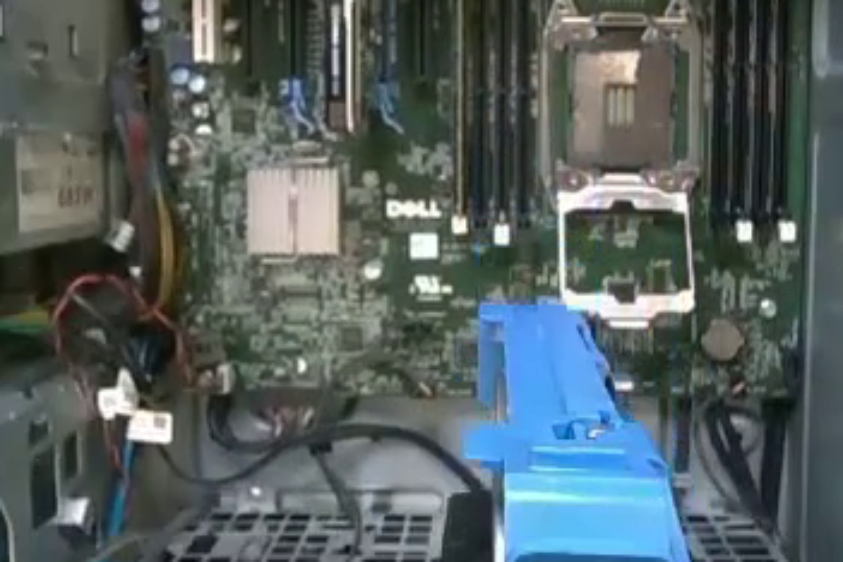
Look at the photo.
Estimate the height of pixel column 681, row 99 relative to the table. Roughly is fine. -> It's 2 cm up.
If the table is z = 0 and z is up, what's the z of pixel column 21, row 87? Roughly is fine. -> It's 11 cm up.
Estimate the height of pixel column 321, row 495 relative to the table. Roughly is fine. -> It's 0 cm up.
